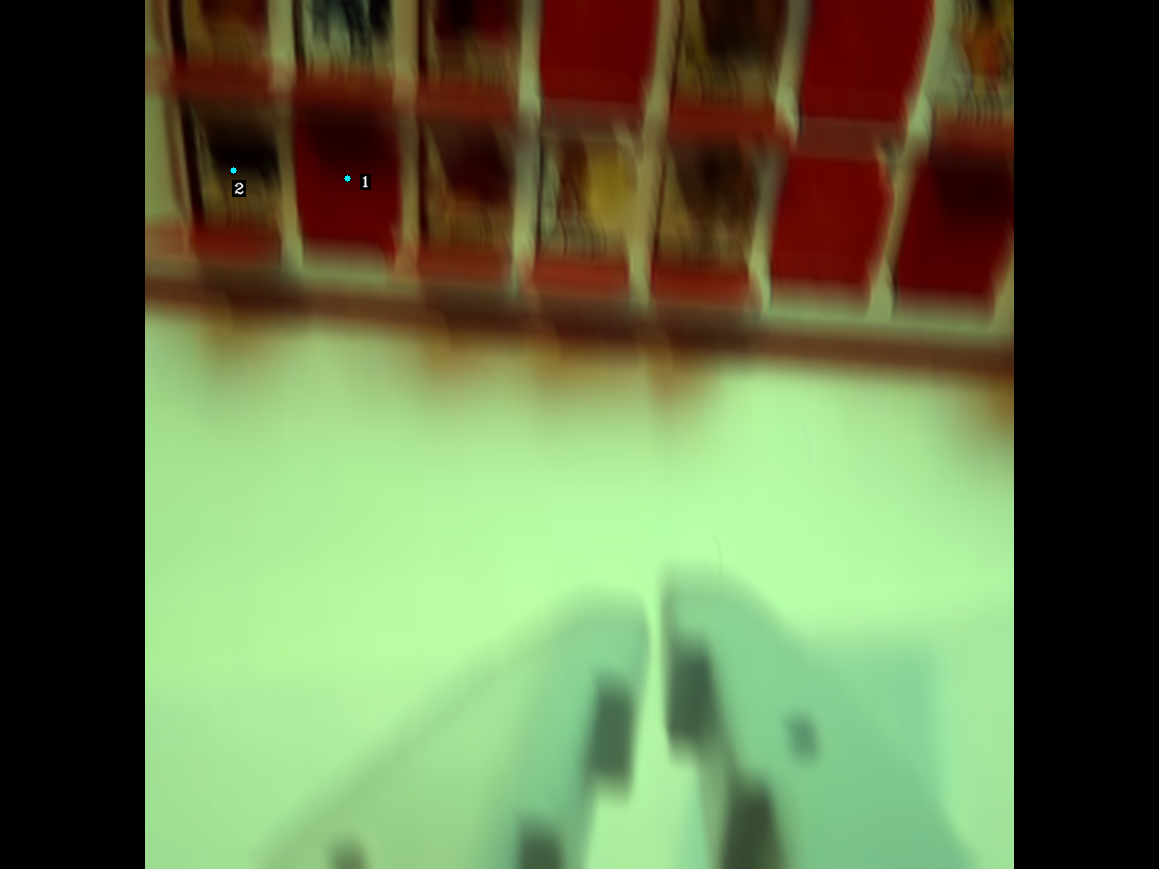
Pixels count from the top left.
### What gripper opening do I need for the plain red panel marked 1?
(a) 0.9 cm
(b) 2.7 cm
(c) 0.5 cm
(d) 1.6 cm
(b)

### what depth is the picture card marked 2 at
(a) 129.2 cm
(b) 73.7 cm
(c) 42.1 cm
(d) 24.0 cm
(d)

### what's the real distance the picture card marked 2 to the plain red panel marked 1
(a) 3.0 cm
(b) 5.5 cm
(a)

